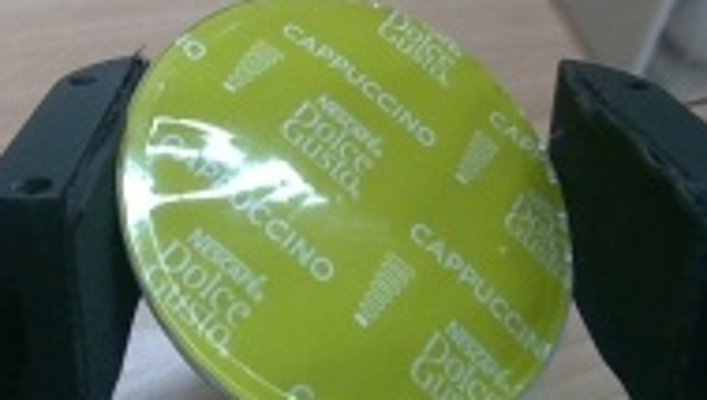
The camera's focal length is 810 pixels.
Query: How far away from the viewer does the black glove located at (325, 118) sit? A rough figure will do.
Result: I can't answer that: there isn't a black glove in the photo.
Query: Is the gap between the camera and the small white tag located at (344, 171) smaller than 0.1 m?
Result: I can't spot any small white tag.
Query: Find the depth of the lime-green foil-topped capsule located at (331, 207). A rough figure will do.
Result: The camera sees the lime-green foil-topped capsule located at (331, 207) at a depth of 0.08 m.
Query: distance camera pixel (349, 312)
A rough figure will do.
Result: Seen from the camera, pixel (349, 312) lies at a depth of 0.07 m.
